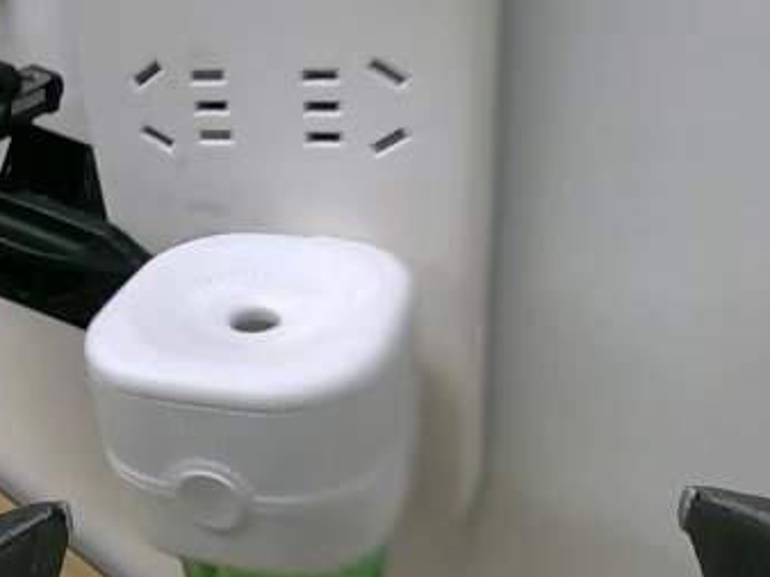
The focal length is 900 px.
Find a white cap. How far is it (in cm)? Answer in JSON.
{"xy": [249, 356], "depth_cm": 14.6}
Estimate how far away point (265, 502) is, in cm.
15.1
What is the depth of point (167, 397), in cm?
14.2
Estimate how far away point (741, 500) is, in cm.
9.7
